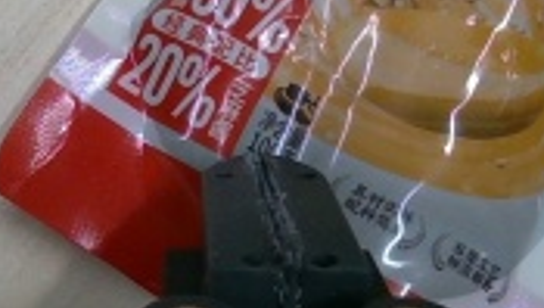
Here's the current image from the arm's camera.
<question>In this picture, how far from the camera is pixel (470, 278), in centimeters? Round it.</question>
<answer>12 cm</answer>
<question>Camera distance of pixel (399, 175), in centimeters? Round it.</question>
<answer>11 cm</answer>
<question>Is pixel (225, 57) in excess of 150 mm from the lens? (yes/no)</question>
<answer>No</answer>
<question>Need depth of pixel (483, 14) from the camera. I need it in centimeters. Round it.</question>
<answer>12 cm</answer>
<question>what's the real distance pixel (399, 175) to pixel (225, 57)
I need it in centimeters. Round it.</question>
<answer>3 cm</answer>
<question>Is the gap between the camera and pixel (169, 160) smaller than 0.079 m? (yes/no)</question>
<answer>No</answer>
